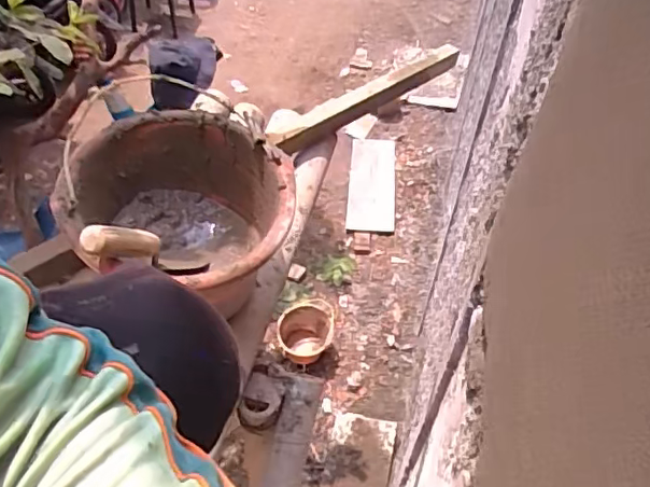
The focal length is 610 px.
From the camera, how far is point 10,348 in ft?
0.836

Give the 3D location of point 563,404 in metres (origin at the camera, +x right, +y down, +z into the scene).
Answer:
(0.237, 0.160, 0.603)

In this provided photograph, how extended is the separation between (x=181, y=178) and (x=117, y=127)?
0.108 m

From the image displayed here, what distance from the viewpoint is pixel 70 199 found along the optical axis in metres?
0.699

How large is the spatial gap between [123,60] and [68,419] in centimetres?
206.8

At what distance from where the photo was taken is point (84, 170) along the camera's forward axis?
83.7 cm

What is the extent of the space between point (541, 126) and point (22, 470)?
3.121ft

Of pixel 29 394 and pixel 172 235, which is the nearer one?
pixel 29 394

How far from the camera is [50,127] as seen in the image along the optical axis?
1964 millimetres

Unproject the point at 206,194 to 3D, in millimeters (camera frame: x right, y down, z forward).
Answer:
(-171, -70, 871)

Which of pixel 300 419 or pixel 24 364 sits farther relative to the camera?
pixel 300 419

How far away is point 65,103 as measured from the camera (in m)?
1.986

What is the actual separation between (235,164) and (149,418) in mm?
603

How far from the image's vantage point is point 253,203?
85.7 cm

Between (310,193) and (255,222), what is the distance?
20.9cm

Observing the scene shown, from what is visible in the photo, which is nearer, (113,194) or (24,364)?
(24,364)

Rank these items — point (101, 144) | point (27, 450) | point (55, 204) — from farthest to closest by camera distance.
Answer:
point (101, 144)
point (55, 204)
point (27, 450)

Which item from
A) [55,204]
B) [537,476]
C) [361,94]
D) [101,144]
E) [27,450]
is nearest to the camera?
[27,450]

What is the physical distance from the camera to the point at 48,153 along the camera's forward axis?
6.295 ft

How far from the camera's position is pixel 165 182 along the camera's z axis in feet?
2.833

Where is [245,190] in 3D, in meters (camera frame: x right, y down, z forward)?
(-0.111, -0.075, 0.853)

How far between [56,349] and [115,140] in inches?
23.58

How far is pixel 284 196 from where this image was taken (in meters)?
0.752
